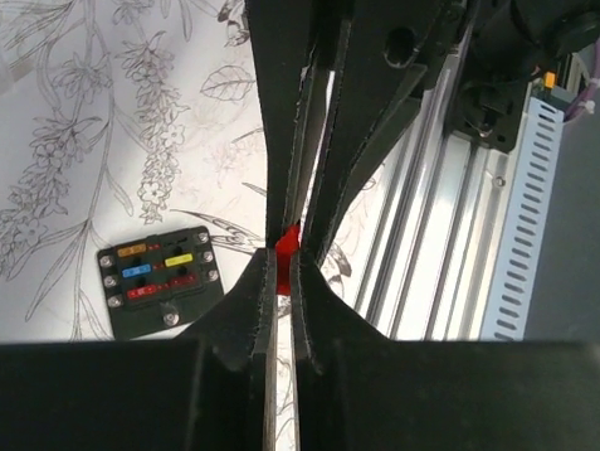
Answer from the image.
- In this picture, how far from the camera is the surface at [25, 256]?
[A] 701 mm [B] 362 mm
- B
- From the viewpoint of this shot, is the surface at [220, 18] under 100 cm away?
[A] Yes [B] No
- A
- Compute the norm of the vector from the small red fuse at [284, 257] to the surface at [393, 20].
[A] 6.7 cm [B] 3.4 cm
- A
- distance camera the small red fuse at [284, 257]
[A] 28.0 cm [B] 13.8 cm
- B
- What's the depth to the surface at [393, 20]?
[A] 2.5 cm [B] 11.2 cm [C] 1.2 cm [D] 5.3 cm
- B
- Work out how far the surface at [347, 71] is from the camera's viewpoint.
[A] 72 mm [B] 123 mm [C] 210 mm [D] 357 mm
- B
